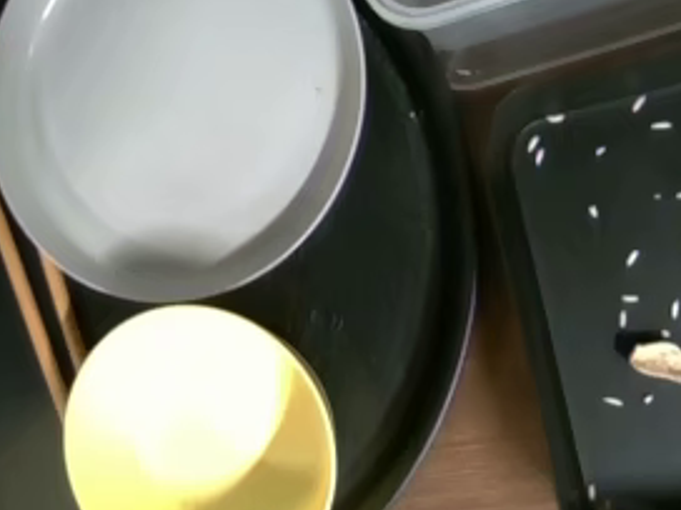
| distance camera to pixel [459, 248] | 335 mm. |
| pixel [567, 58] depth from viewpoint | 334 mm. |
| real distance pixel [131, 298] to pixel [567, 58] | 208 mm. |
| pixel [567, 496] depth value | 337 mm. |
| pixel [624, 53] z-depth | 331 mm. |
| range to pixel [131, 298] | 360 mm. |
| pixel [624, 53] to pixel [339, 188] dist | 120 mm. |
